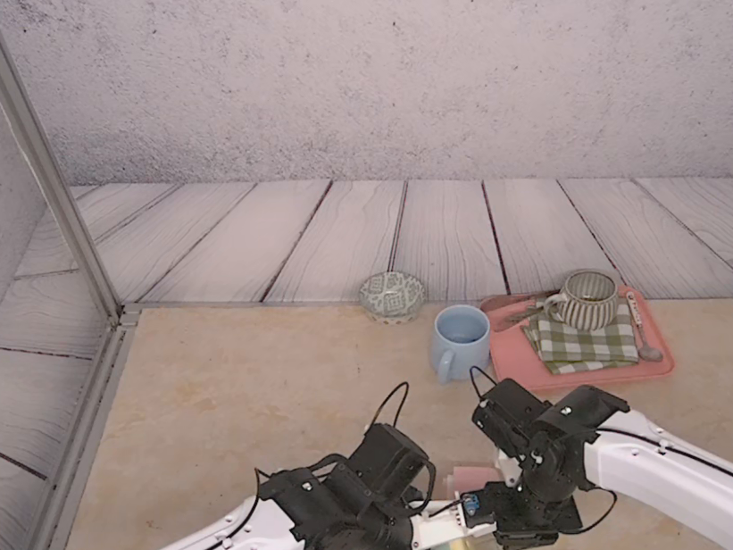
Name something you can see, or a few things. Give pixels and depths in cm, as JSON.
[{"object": "metal spoon", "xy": [649, 355], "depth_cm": 114.4}, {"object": "green checkered cloth", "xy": [562, 349], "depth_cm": 114.7}]
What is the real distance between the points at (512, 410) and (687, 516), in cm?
20.2
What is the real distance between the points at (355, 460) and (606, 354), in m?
0.645
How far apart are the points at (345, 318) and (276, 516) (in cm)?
69.4
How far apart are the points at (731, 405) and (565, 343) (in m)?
0.281
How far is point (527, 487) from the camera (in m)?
0.716
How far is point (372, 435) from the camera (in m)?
0.636
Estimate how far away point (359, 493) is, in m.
0.622
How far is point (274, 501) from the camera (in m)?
0.565
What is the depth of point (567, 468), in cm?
62.4
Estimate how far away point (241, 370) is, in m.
1.150
